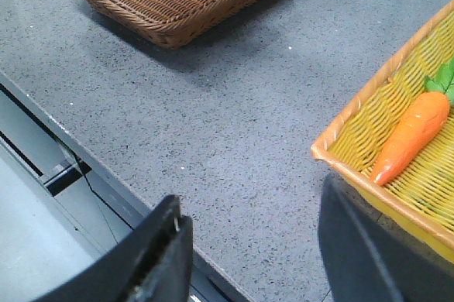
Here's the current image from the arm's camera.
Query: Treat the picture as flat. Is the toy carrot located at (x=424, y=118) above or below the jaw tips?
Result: In the picture, the toy carrot located at (x=424, y=118) is above the jaw tips.
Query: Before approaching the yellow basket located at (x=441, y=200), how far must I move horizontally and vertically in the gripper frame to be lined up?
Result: To line the gripper up with the yellow basket located at (x=441, y=200) in its own frame, it should move 18.0 cm to the right and 13.0 cm down.
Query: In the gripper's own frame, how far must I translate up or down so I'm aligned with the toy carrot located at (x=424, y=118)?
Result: In the end effector's frame, the vertical correction needed to align with the toy carrot located at (x=424, y=118) is 6.8 cm down.
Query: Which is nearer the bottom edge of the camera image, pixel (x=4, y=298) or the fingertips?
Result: Pixel (x=4, y=298) is nearer the bottom of the camera image than the fingertips.
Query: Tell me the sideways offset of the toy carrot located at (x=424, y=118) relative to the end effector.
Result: Close to 17.5 cm to the right.
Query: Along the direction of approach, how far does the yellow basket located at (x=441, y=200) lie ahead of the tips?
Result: The yellow basket located at (x=441, y=200) is 21.4 cm ahead.
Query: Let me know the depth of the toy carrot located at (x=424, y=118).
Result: Maybe 38.7 cm.
